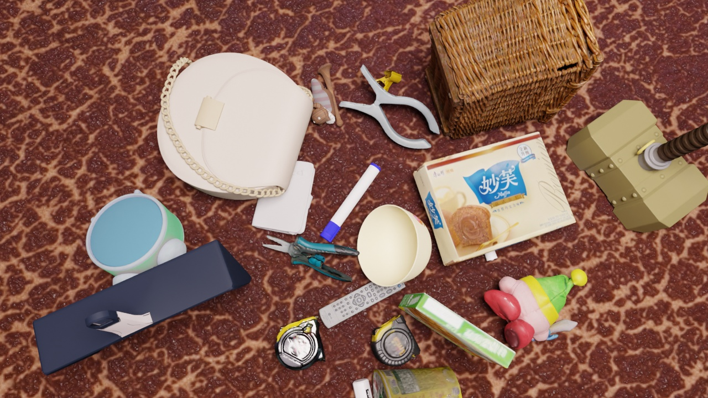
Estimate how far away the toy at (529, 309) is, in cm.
74.6
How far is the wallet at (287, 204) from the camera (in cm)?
79.4
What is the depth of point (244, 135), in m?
0.72
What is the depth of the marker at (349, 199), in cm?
79.8
